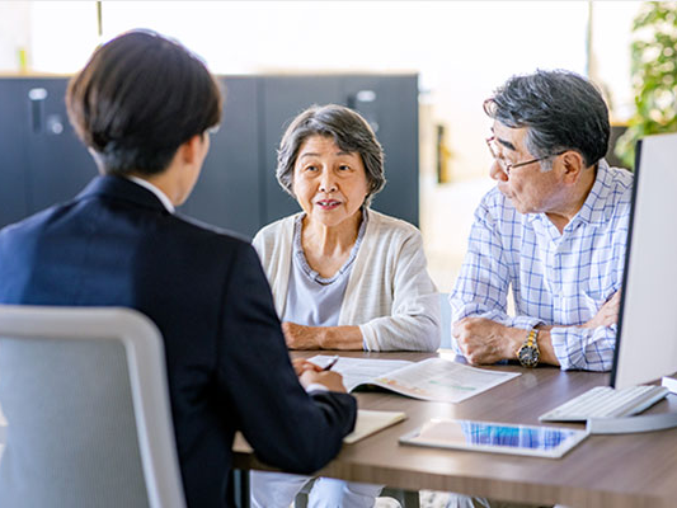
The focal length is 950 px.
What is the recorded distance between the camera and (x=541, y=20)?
787 cm

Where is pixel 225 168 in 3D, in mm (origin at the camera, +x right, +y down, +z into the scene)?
(-767, -582, 6462)

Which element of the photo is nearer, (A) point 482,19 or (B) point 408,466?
(B) point 408,466

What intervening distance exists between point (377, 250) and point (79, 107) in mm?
1212

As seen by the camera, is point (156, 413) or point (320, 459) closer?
point (156, 413)

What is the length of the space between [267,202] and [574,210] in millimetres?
4378

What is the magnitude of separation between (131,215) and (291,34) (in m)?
6.62

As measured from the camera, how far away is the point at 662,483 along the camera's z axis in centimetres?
126

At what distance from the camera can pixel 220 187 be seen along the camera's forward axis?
6.48 metres

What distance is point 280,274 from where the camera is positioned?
2.43m

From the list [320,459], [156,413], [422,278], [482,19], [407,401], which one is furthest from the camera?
[482,19]

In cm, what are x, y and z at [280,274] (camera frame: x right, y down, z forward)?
(-15, 5, 243)

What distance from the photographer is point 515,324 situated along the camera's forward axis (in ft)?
6.68

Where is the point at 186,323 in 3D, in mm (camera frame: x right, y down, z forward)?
(-195, 89, 1219)

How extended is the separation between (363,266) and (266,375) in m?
1.15

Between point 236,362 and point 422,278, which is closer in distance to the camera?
point 236,362

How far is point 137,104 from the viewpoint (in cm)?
125

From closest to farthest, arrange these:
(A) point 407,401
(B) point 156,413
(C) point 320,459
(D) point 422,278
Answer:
(B) point 156,413 → (C) point 320,459 → (A) point 407,401 → (D) point 422,278

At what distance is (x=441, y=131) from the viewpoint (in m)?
9.92

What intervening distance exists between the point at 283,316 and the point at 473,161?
332 inches

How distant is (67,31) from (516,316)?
6.27 m

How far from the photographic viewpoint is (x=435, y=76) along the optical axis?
922cm

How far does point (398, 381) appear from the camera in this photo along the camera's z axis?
1779mm
